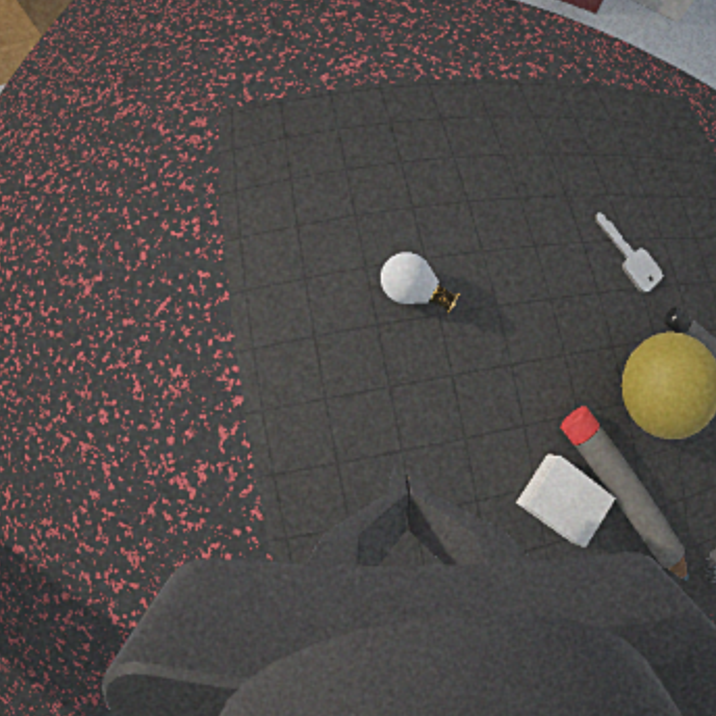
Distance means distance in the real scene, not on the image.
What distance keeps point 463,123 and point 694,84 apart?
0.838 feet

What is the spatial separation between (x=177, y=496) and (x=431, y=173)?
0.756ft

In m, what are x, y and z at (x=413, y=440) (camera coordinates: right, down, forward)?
(0.028, 0.041, 0.224)

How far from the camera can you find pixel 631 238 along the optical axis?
0.248 metres

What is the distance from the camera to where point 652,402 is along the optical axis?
0.612 feet

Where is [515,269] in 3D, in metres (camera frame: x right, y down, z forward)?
(0.087, -0.051, 0.243)

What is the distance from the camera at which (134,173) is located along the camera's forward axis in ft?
0.854

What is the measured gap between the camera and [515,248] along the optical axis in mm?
245

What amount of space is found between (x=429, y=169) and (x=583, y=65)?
0.181 metres

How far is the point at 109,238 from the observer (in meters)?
0.251

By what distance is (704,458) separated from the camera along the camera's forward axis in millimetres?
219

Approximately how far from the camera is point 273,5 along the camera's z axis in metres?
0.294

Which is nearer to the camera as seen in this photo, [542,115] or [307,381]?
[307,381]

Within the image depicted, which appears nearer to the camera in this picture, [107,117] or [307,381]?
[307,381]

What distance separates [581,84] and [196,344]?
325 mm

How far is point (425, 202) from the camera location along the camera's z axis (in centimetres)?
25.1
